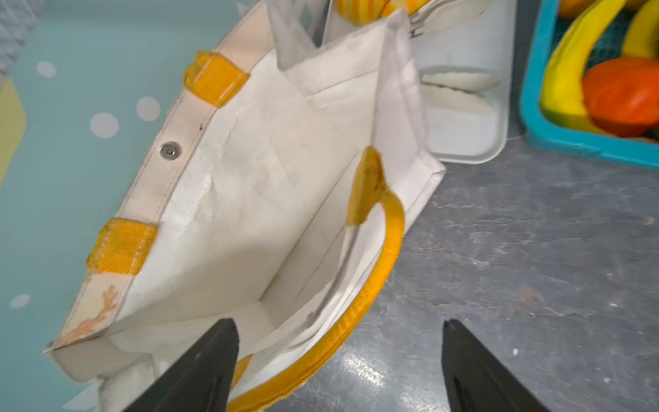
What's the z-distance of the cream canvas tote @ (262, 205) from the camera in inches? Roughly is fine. 12 inches.
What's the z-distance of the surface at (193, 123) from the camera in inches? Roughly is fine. 9 inches.
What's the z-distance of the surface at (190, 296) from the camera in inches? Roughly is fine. 11 inches.
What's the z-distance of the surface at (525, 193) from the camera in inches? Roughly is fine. 12 inches.
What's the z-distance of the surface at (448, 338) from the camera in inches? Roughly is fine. 3 inches.
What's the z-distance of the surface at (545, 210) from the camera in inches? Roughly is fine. 12 inches.
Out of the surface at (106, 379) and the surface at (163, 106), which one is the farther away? The surface at (163, 106).
